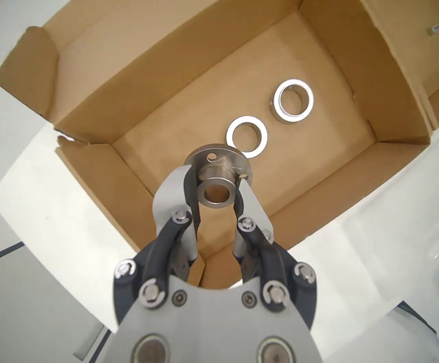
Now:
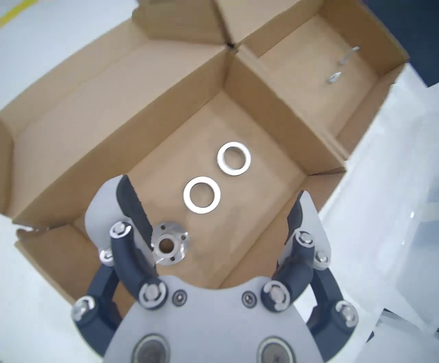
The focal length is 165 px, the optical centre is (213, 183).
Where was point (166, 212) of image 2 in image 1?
hidden
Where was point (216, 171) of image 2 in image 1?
[268, 112]
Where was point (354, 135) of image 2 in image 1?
out of view
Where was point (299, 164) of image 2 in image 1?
[371, 125]
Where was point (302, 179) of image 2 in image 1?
[368, 145]
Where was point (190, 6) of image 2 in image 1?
out of view
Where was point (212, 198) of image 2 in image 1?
[257, 143]
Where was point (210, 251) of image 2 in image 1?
hidden
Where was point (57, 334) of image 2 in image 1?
[90, 242]
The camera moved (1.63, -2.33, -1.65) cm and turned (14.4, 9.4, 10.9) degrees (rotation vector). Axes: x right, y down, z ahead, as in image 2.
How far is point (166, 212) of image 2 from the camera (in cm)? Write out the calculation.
Match in image 1: hidden, so can't triangulate
Estimated depth ≈ 22.7 cm
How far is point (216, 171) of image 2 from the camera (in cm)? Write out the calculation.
Match in image 1: (268, 112)
Lens distortion: small
Without the rotation = (268, 112) rotated by (-14.4, -9.4, -10.9) degrees = (227, 153)
Shift in y = 153 - 171 = -18 px
Pixels from centre = 153 - 183 = -30 px
Depth = (focal length * move down - pixels from centre * move ahead) / shift = (165 * (-2.33) - (-30) * (-1.65)) / (-18) = (-384.45 - 49.5) / (-18) = -433.95 / (-18) = 24.1 cm
